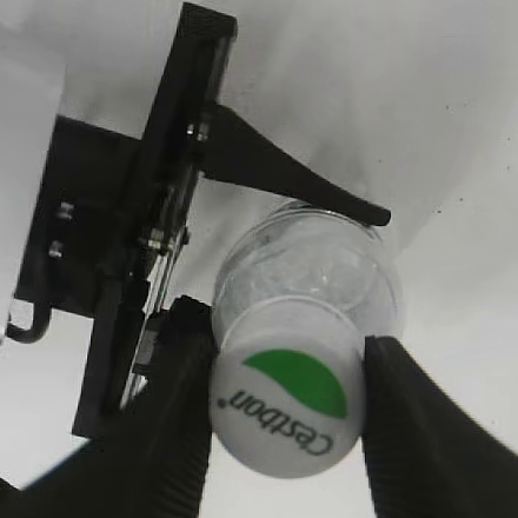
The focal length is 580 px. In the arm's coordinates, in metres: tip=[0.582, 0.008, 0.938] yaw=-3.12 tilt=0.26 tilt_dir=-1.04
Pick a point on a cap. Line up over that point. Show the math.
Cap: at (287, 402)
Where the gripper would land: (289, 381)
Offset right in the picture ~ 0.002 m
Offset up in the picture ~ 0.001 m
Picture right, in the arm's axes = (cos(yaw), sin(yaw)) = (cos(-3.12), sin(-3.12)) = (-1.000, -0.022)
Picture up, in the arm's axes = (-sin(yaw), cos(yaw)) = (0.022, -1.000)
Move = offset right * picture right + offset up * picture up = 0.002 * (-1.000, -0.022) + 0.001 * (0.022, -1.000) = (-0.002, -0.001) m
New position = tip + move = (0.582, 0.008) + (-0.002, -0.001) = (0.580, 0.007) m
Length of the move = sqrt((-0.002)**2 + (-0.001)**2) = 0.002 m
Lined up to begin with (within 0.02 m)? 0.002 < 0.02, so yes
